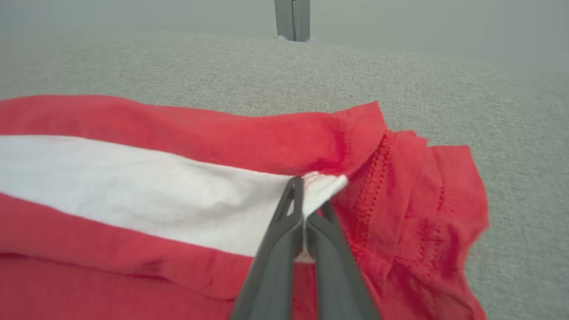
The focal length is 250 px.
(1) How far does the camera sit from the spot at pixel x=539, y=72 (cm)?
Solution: Around 22.2 cm
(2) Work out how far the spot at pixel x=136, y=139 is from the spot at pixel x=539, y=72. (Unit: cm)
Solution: Around 34.2 cm
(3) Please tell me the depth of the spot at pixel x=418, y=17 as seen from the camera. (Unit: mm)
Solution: Around 464 mm
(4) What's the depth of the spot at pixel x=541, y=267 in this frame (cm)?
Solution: Around 10.6 cm
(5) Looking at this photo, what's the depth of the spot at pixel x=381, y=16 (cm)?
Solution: Around 48.2 cm
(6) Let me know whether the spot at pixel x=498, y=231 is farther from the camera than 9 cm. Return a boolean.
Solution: True
